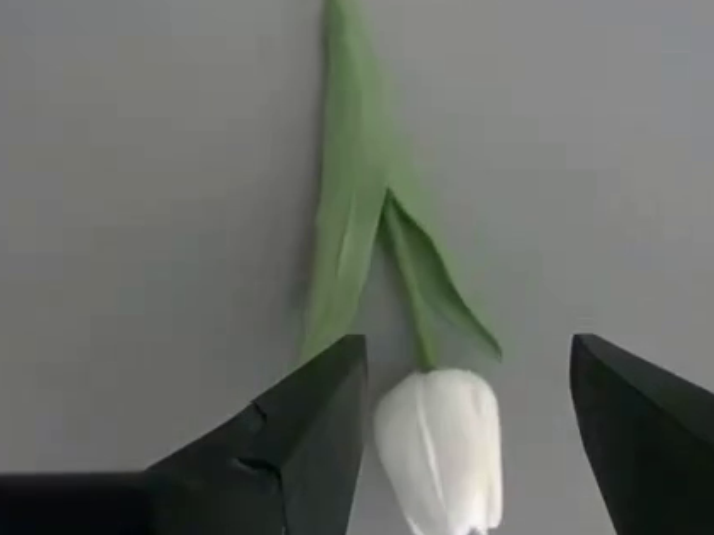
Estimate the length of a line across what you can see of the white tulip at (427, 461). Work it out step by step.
True size ≈ 3.2 cm
Opposite edges: (383, 468), (501, 450)
Size in the image = √((501 − 383)² + (468 − 450)²) = 119 px
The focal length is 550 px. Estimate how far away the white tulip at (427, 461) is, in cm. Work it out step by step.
Depth = focal length × true size ÷ size in the image = 550 × 3.2 ÷ 119 = 14.8 cm
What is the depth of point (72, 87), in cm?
13.2
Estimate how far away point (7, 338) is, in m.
0.136
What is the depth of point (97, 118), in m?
0.134
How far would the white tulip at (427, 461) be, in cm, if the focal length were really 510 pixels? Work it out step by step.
Depth = focal length × true size ÷ size in the image = 510 × 3.2 ÷ 119 = 13.7 cm
